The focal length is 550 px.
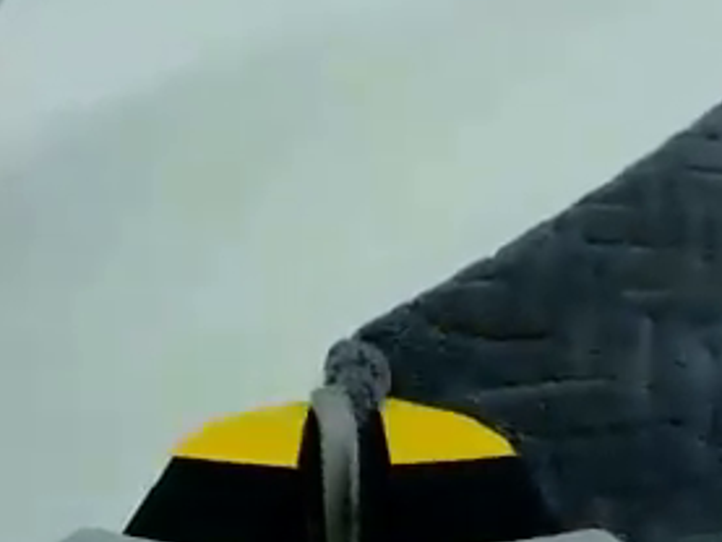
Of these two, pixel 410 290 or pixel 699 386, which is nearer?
pixel 699 386

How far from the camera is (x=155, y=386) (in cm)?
15.2

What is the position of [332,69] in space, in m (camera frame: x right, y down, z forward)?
(-0.014, -0.102, 0.266)

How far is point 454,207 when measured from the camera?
185 mm

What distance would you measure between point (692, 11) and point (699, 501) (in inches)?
11.17

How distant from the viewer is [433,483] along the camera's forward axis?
0.088m

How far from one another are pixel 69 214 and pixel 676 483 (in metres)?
0.238

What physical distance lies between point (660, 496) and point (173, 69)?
315 millimetres

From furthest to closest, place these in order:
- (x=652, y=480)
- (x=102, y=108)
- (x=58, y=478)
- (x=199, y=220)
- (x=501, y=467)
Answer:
(x=102, y=108) → (x=199, y=220) → (x=58, y=478) → (x=652, y=480) → (x=501, y=467)

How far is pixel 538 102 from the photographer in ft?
0.720

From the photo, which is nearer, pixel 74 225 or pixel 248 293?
pixel 248 293

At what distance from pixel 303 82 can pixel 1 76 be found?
0.944ft

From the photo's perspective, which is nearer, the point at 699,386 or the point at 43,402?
the point at 699,386

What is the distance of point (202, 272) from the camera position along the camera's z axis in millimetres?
182

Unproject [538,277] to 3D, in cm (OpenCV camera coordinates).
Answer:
(5.1, 0.3, 15.4)

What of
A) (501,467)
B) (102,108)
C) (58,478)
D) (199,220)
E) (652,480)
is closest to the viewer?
(501,467)

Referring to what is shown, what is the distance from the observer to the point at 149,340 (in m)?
0.165

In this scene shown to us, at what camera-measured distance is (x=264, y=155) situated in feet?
0.731

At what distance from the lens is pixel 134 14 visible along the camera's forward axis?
15.66 inches

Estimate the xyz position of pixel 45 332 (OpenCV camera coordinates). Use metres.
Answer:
(-0.109, 0.026, 0.171)

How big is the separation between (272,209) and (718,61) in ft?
0.747

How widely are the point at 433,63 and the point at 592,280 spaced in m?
0.152

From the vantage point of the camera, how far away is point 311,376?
0.148 metres
